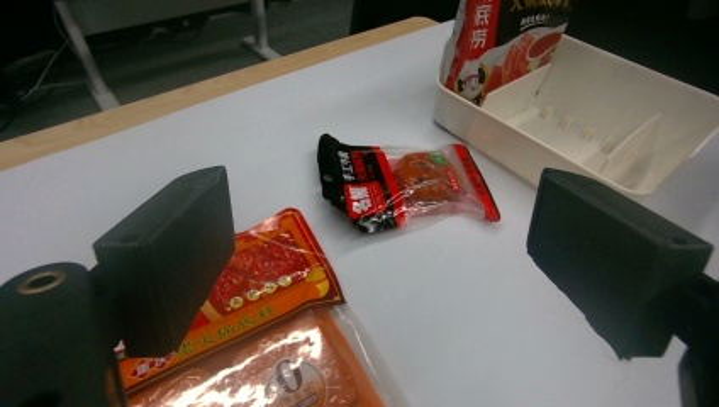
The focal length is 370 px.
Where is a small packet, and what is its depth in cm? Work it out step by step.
Position in the image: (387, 183)
Opposite edges: (320, 181), (491, 194)
Size in the image = √((491 - 320)² + (194 - 181)²) = 171 px
Real size ≈ 15.1 cm
Distance = focal length × real size / size in the image = 370 × 15.1 / 171 = 32.7 cm
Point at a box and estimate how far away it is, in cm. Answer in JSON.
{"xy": [596, 117], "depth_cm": 40.0}
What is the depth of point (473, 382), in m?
0.228
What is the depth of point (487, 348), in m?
0.243
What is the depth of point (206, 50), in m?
1.888
